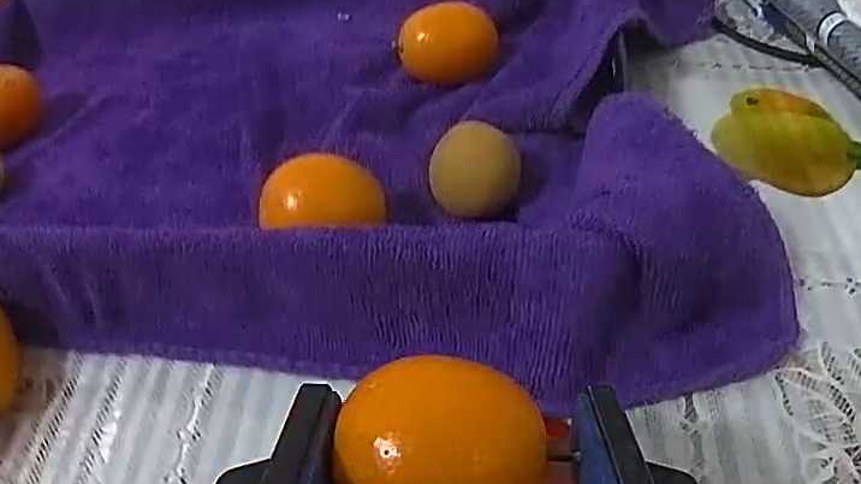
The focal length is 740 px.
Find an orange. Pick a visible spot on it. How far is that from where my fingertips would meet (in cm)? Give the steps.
Where the fingertips would meet: pixel (464, 421), depth ≈ 12.9 cm
Orange: pixel (439, 443), depth ≈ 10.0 cm
Ahead = object depth - fingertip depth = 10.0 - 12.9 = -2.9 cm
Right of the fingertips ≈ -0.4 cm
Down from the fingertips ≈ -0.5 cm
Straight-line distance = √(ahead² + right² + down²) = √((-2.9)² + (-0.4)² + (-0.5)²) = 3.0 cm
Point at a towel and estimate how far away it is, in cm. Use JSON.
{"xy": [639, 270], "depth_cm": 16.0}
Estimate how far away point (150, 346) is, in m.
0.190
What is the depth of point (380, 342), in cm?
17.4
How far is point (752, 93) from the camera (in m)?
0.262
